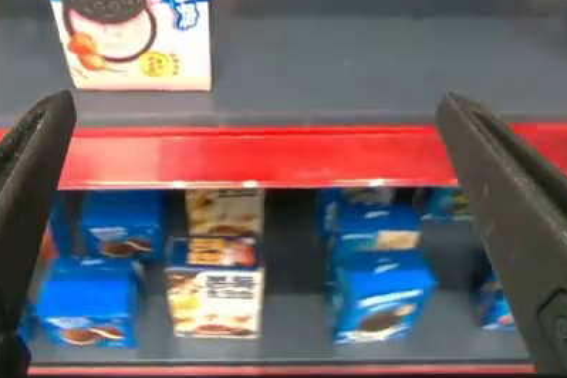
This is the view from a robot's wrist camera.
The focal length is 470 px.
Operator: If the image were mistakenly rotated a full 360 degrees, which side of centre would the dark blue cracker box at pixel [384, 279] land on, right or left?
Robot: right
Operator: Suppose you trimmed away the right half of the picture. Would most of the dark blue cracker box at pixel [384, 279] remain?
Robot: no
